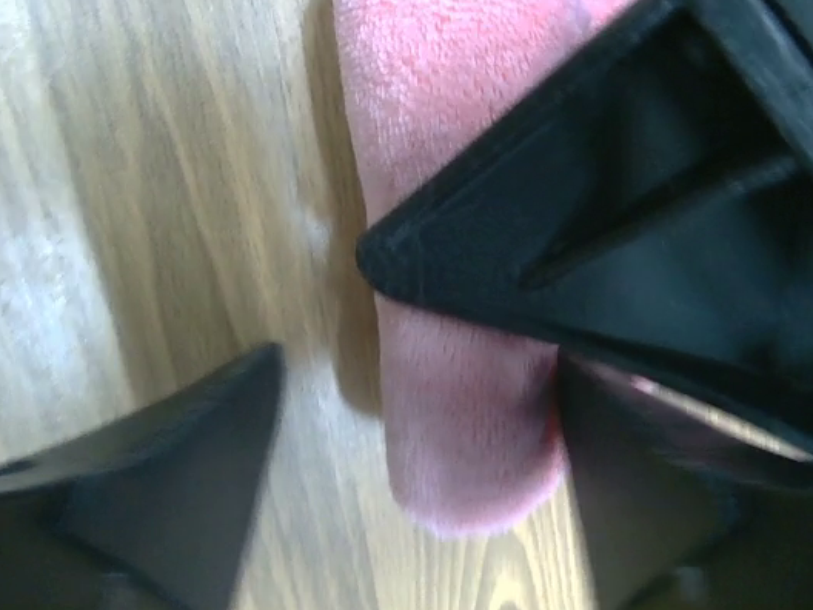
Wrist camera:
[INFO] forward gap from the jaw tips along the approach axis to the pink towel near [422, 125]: 0.015 meters
